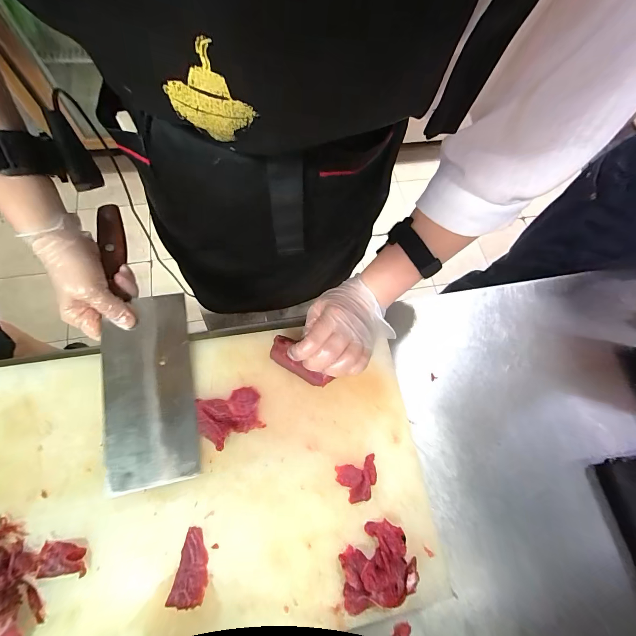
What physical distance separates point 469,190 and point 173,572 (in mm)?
445

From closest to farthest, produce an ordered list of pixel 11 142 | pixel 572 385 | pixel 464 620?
pixel 11 142, pixel 464 620, pixel 572 385

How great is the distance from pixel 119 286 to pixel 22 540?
9.90 inches

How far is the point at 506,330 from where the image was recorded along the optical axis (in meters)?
0.453

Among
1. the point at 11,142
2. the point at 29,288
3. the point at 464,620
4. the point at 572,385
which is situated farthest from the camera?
the point at 29,288

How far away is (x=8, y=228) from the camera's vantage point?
124.2cm

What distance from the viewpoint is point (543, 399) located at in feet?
1.378

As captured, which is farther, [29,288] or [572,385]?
[29,288]

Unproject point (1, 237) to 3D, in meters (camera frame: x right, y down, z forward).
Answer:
(-1.242, -0.316, 1.203)

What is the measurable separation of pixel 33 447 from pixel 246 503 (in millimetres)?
222

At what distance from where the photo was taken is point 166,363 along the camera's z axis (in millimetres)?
341

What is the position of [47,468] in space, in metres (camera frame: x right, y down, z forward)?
(-0.269, 0.150, 0.304)

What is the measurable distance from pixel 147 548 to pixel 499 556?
1.258 ft

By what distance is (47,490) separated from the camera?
297mm

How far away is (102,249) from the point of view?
0.350 metres

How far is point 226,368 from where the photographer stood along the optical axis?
1.170ft

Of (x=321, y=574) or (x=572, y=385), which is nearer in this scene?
(x=321, y=574)

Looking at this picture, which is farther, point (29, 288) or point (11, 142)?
point (29, 288)

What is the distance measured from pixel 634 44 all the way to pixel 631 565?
1.709ft

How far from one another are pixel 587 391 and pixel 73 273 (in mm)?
654

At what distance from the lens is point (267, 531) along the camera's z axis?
1.004ft

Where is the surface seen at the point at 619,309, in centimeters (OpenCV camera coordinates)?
(47.1, -1.4, 47.9)

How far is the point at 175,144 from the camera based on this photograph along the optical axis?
0.290 meters
